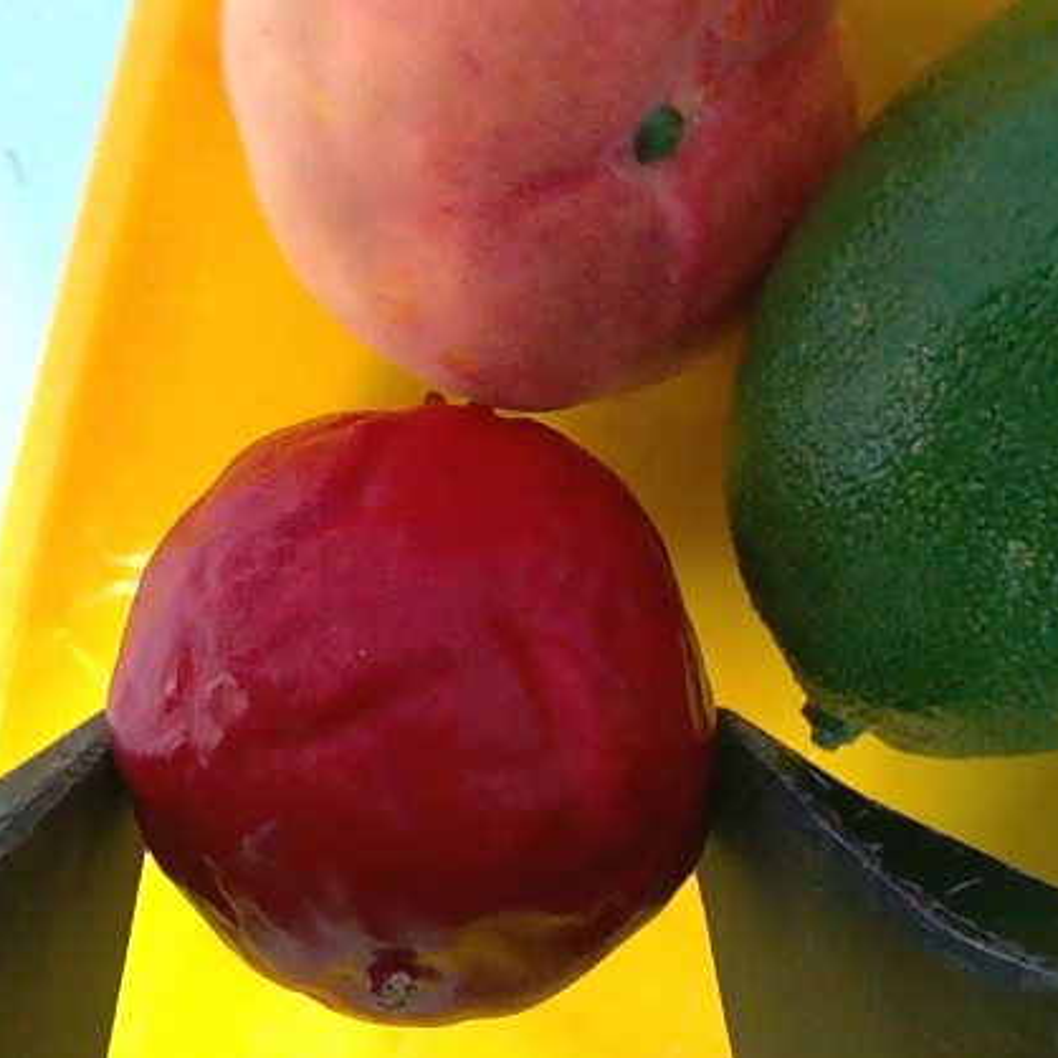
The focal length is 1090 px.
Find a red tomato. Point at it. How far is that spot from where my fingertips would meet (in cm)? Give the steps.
Where the fingertips would meet: at (422, 737), depth: about 14.9 cm
Red tomato: at (413, 709), depth: about 10.6 cm
Forward = object depth - fingertip depth = 10.6 - 14.9 = -4.3 cm
Right of the fingertips: about -0.1 cm
Down from the fingertips: about -0.8 cm
Distance = sqrt(forward^2 + right^2 + down^2) = sqrt((-4.3)^2 + (-0.1)^2 + (-0.8)^2) = 4.4 cm
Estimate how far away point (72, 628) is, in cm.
17.1
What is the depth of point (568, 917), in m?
0.112
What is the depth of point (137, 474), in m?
0.166
